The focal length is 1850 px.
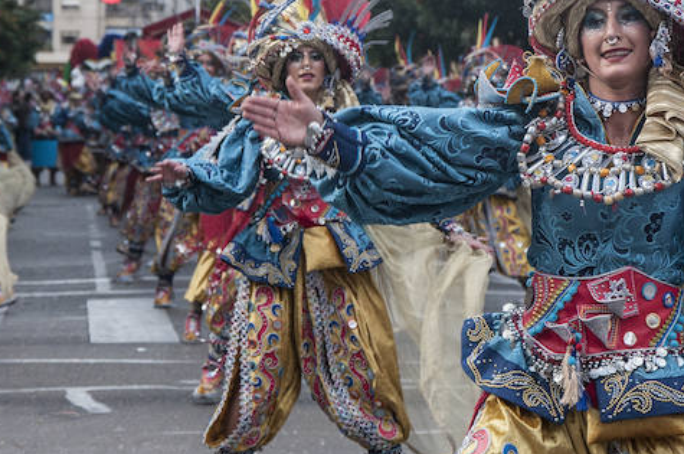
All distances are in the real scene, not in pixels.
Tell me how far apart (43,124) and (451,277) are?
3216cm

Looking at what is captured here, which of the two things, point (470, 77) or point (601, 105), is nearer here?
point (601, 105)

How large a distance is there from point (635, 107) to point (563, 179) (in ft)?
0.95

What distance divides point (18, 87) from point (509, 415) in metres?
44.1

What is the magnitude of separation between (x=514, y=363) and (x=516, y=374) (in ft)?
0.10

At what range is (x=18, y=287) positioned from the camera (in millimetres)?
16905

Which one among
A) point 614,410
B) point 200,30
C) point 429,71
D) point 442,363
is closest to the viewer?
point 614,410

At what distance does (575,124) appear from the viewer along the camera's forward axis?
15.4 feet

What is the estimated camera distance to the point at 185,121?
12150mm

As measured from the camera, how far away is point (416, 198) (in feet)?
15.5

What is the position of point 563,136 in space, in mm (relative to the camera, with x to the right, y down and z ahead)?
(564, -230, 4678)

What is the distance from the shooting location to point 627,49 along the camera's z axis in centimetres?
467

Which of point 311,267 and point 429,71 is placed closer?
point 311,267

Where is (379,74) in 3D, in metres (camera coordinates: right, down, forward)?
(0.42, -1.72, 20.79)

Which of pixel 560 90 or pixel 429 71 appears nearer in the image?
pixel 560 90

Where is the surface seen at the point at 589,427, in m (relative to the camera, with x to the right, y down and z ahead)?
(0.60, 0.48, 4.46)

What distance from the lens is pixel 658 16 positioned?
470cm

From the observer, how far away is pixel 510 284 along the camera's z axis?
17.4m

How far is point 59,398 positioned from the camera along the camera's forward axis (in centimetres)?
1055

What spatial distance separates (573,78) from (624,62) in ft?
0.55

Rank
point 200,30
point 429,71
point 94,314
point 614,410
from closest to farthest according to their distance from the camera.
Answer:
point 614,410 → point 200,30 → point 94,314 → point 429,71

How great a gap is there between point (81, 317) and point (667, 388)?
10.5 meters

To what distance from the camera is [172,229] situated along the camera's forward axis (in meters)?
15.4
